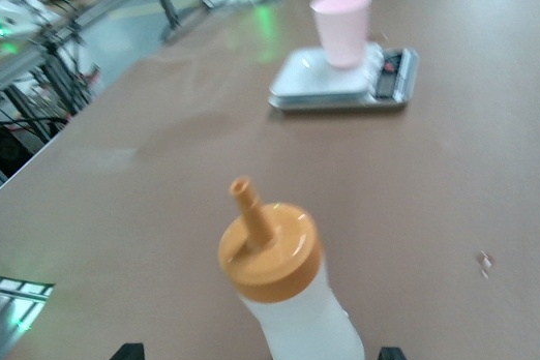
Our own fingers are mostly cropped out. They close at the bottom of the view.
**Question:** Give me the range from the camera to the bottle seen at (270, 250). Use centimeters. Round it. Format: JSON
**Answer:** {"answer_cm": 20}

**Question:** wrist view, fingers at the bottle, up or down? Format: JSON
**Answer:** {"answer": "up"}

